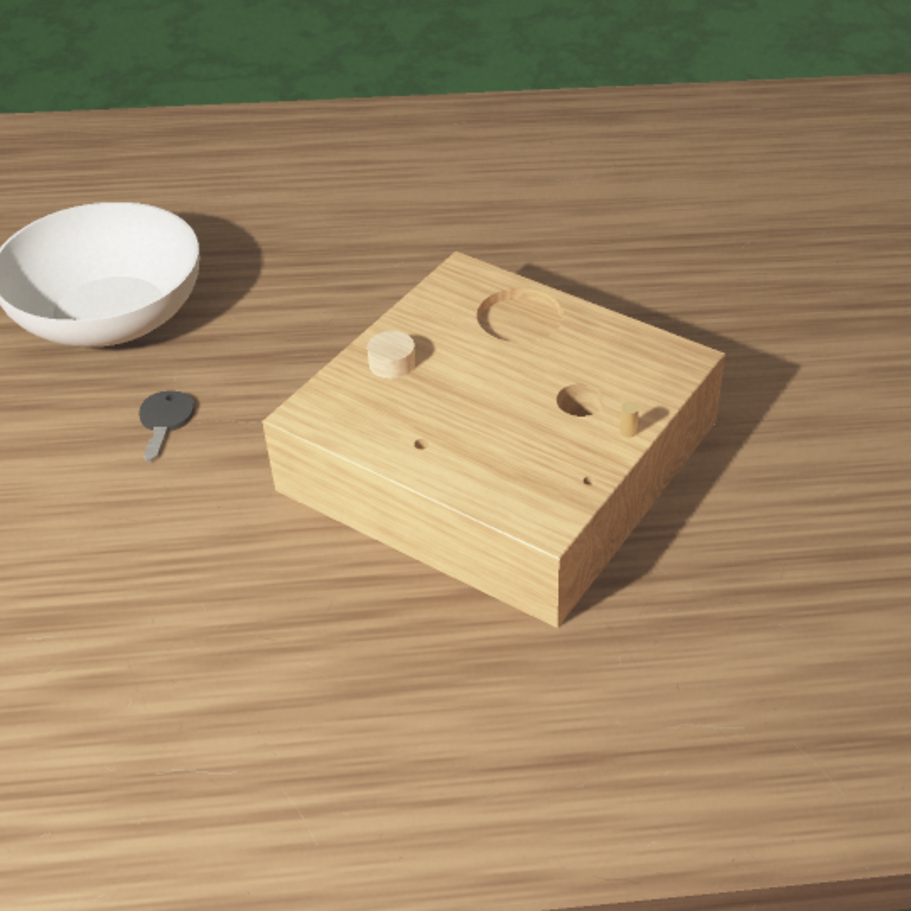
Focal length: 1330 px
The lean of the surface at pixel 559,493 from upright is 90°.
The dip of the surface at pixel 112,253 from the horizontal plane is 43°.
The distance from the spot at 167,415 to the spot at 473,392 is 6 inches.
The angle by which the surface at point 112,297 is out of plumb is 90°.
